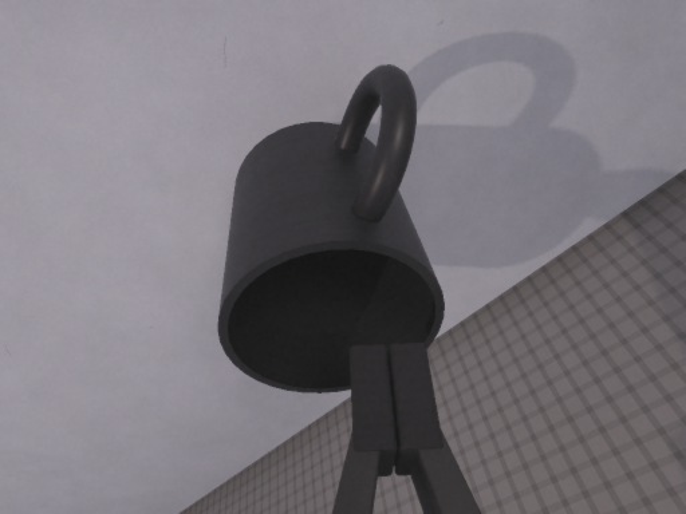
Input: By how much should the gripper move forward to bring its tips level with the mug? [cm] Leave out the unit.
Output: 3.6
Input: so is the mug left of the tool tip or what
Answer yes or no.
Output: yes
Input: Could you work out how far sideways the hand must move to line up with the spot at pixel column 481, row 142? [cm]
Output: 5.3 right
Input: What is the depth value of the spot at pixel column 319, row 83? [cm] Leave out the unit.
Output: 16.6
